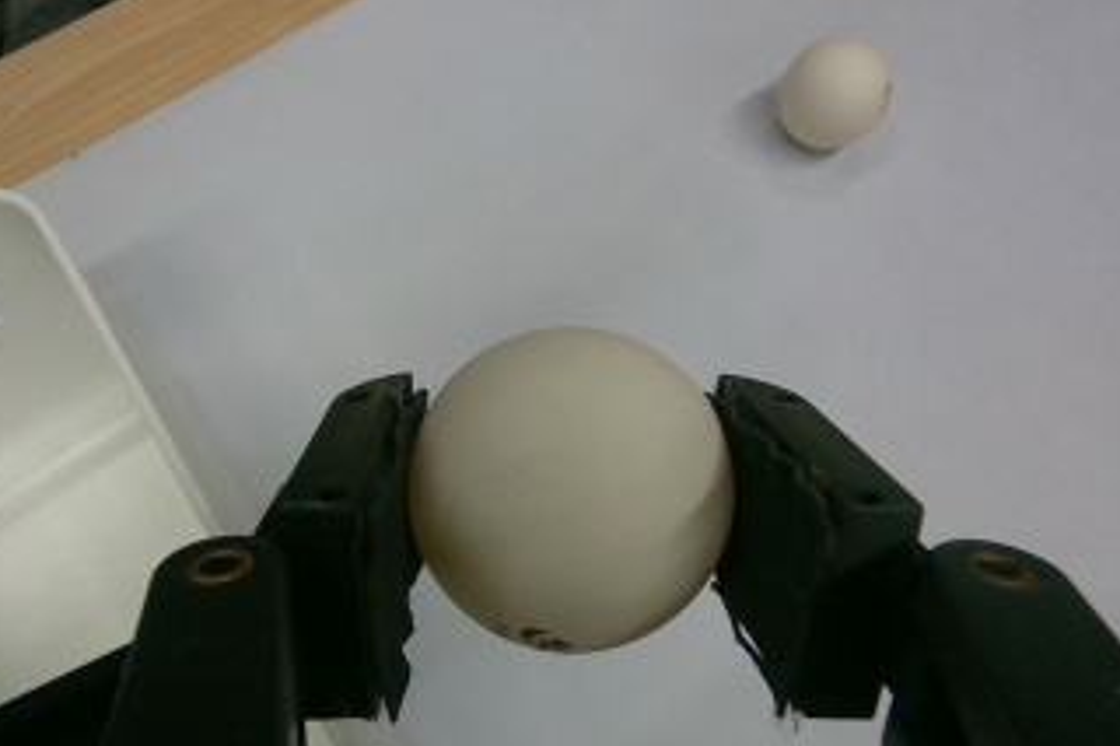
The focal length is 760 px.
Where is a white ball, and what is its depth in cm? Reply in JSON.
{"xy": [834, 82], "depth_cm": 27.6}
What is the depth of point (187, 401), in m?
0.271
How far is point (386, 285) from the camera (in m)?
0.288
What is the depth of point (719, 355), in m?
0.274
